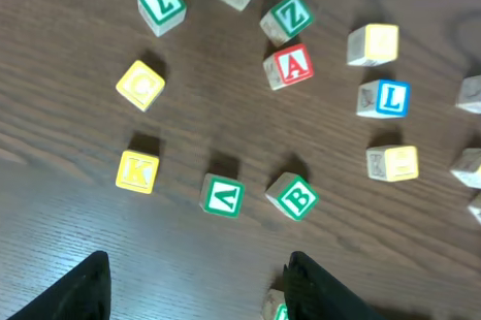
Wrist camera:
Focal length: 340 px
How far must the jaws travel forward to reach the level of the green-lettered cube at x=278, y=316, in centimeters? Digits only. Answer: 13.1
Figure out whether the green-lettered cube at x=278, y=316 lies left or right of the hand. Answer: right
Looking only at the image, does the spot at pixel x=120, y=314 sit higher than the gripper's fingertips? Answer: no
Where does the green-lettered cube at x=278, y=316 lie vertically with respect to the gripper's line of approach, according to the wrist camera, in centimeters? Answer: 18.8 down
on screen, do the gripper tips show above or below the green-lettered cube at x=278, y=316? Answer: above
